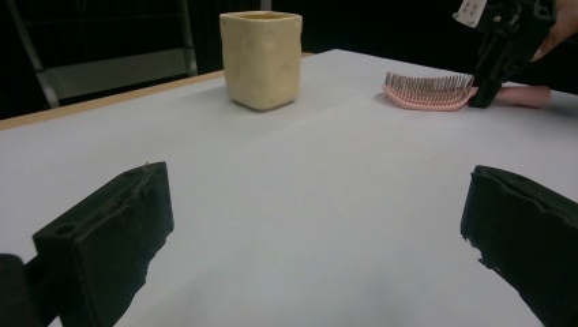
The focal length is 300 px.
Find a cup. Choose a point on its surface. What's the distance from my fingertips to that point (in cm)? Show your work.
Where the fingertips would meet: pixel (314, 183), depth ≈ 11.4 cm
Cup: pixel (259, 33), depth ≈ 32.9 cm
Ahead = object depth - fingertip depth = 32.9 - 11.4 = 21.5 cm
Right of the fingertips ≈ -4.2 cm
Down from the fingertips ≈ -15.3 cm
Straight-line distance = sqrt(ahead^2 + right^2 + down^2) = sqrt(21.5^2 + (-4.2)^2 + (-15.3)^2) = 26.7 cm
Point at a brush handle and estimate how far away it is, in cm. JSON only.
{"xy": [530, 97], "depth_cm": 41.1}
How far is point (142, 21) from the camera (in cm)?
164.0
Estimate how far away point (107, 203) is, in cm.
6.4
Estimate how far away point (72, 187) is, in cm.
24.5
